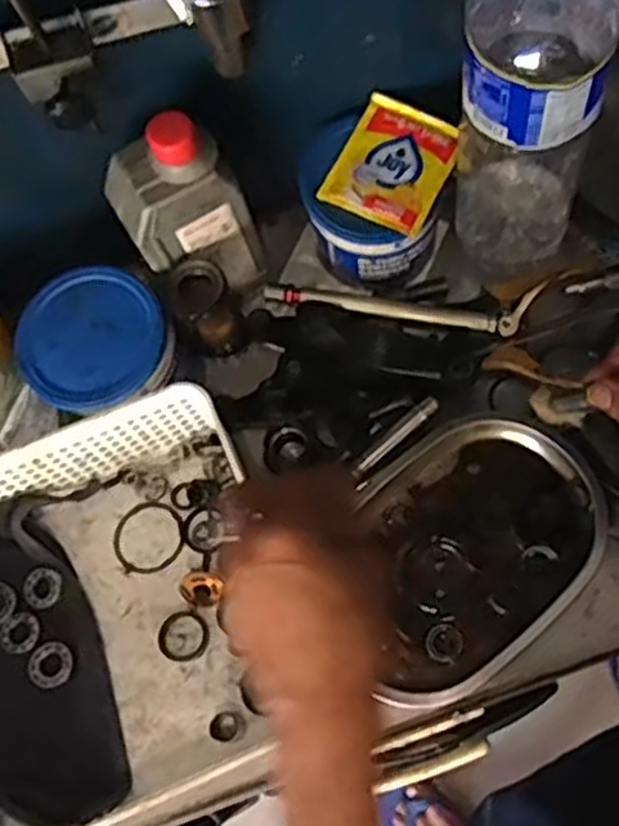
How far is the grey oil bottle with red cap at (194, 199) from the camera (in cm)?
58.8
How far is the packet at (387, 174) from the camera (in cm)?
60.7
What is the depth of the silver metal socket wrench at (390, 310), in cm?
65.3
